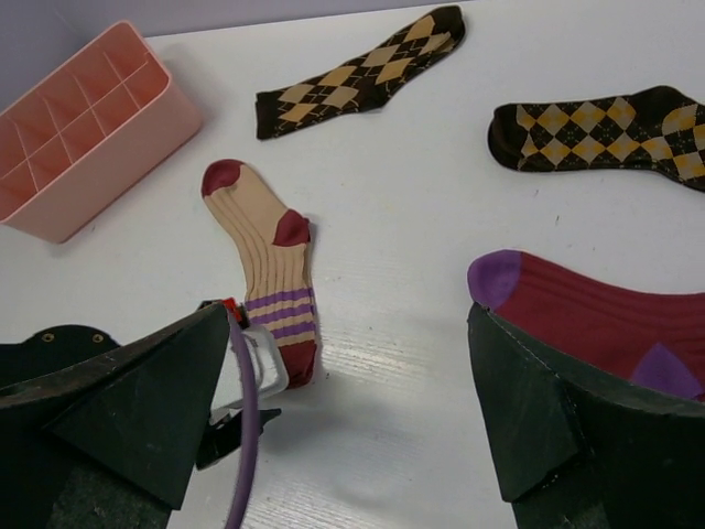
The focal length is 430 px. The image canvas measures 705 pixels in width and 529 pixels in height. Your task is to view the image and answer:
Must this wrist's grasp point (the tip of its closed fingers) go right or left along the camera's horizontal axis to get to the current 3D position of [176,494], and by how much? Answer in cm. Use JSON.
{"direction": "left", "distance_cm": 4.2}

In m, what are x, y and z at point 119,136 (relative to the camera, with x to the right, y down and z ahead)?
(-0.315, -0.164, 0.558)

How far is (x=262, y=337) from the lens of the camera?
266mm

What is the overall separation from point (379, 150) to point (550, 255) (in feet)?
0.759

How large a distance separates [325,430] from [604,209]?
1.109 ft

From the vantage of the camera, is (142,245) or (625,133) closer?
(625,133)

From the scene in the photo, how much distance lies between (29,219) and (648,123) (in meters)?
0.742

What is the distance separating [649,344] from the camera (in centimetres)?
34.6

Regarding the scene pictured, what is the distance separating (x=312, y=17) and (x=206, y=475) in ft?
2.099

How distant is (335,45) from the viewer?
619 millimetres

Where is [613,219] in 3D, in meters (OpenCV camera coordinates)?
(0.237, -0.040, 0.404)

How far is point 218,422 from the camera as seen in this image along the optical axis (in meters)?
0.312

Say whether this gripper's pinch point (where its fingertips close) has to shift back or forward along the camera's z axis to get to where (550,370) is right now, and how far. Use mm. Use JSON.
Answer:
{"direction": "back", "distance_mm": 61}

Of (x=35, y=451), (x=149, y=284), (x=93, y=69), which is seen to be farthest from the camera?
(x=93, y=69)

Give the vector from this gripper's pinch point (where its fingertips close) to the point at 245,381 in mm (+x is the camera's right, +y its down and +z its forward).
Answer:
(-63, 52, 106)

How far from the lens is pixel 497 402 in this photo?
4.54 inches

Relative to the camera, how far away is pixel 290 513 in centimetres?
38.7

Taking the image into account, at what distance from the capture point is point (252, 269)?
1.635 ft

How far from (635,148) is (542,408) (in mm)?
423

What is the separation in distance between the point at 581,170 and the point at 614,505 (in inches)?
16.95

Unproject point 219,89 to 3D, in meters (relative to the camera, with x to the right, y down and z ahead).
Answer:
(-0.217, -0.265, 0.660)

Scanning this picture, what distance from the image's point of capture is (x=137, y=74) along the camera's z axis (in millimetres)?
625

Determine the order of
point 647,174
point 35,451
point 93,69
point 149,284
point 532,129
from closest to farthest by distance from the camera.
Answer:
1. point 35,451
2. point 647,174
3. point 532,129
4. point 149,284
5. point 93,69

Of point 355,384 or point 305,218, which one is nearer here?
point 355,384

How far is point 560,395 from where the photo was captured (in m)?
0.078

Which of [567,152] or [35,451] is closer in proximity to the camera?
[35,451]

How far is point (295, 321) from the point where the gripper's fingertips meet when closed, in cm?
31.3
